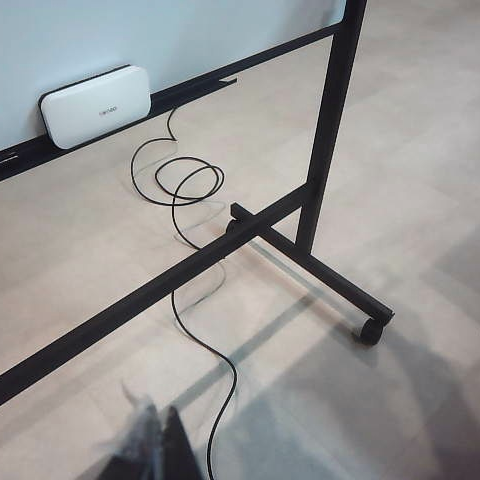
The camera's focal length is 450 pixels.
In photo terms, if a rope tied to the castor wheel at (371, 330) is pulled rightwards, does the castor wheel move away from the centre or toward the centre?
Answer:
away from the centre
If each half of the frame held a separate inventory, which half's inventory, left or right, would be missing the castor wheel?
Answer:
left
